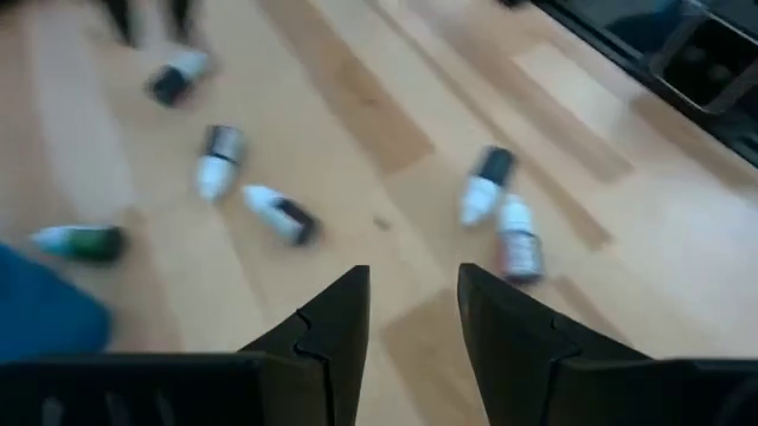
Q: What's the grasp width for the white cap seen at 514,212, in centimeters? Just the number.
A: 1.5
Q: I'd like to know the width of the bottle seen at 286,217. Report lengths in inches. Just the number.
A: 0.7
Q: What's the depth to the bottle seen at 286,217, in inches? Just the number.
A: 8.0
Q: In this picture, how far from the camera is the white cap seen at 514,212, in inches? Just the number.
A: 7.7
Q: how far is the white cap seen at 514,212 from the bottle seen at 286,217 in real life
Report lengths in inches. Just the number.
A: 4.7
